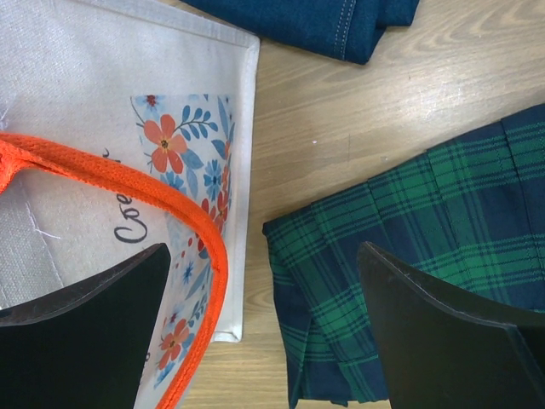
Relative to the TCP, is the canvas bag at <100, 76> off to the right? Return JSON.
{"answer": false}

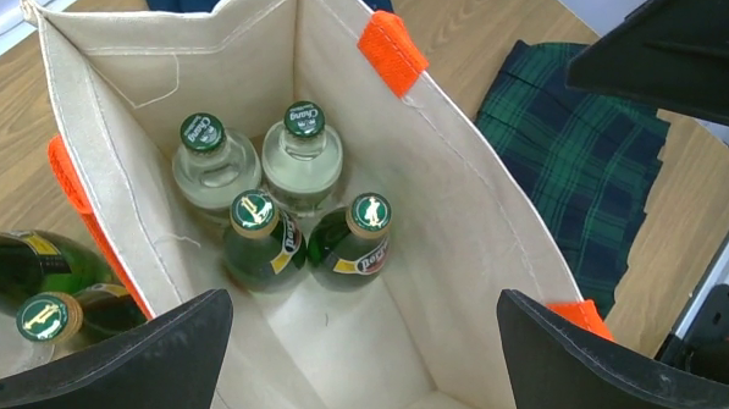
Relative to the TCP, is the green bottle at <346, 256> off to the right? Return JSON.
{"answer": false}

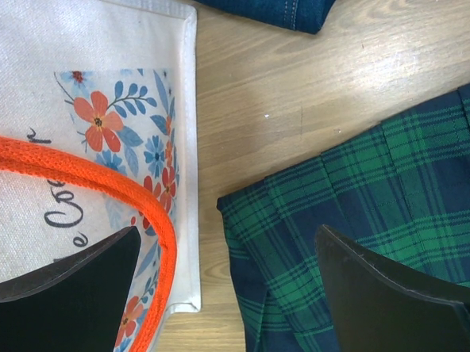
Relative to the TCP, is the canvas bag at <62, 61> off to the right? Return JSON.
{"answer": false}

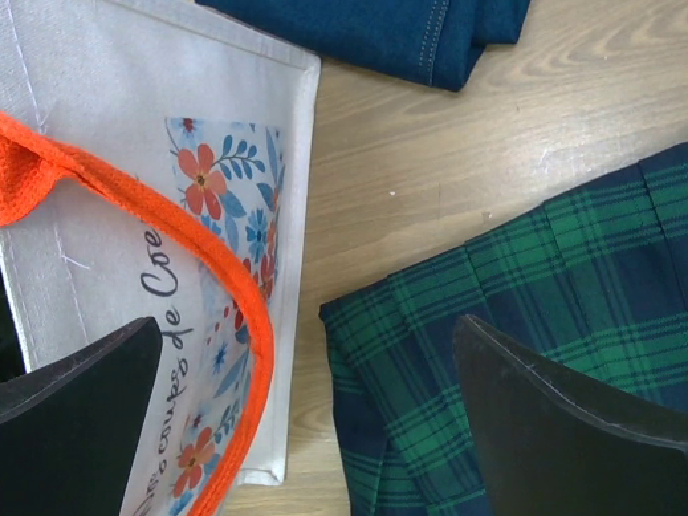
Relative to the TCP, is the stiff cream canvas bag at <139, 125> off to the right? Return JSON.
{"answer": false}

